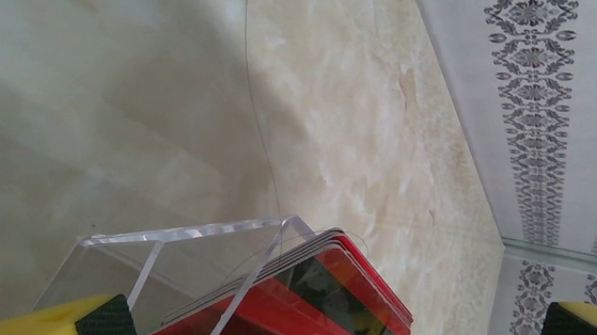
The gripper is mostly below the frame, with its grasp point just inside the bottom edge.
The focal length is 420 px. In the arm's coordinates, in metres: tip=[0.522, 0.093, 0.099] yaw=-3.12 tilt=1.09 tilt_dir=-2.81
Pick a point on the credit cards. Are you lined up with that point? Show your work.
Credit cards: at (309, 308)
Spot straight below the gripper: (251, 293)
Error right in the image ≈ 0.015 m
Error up in the image ≈ -0.009 m
Image right, in the arm's axes = (cos(yaw), sin(yaw)) = (cos(-3.12), sin(-3.12)) = (-1.000, -0.022)
Image up, in the arm's axes = (-sin(yaw), cos(yaw)) = (0.022, -1.000)
Move = error right · image right + error up · image up = 0.015 · (-1.000, -0.022) + (-0.009) · (0.022, -1.000) = (-0.015, 0.009) m
Goal = tip + move = (0.522, 0.093) + (-0.015, 0.009) = (0.507, 0.102) m
Length of the move = √((-0.015)² + 0.009²) = 0.017 m
Lined up (within 0.02 m)? 0.017 < 0.02, so yes
